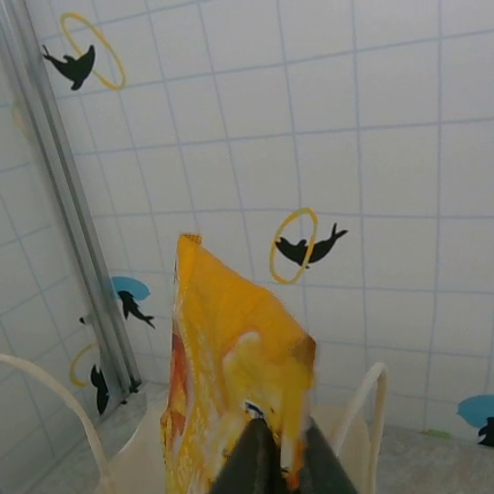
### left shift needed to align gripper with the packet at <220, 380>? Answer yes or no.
yes

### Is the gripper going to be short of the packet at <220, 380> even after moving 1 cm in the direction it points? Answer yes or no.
yes

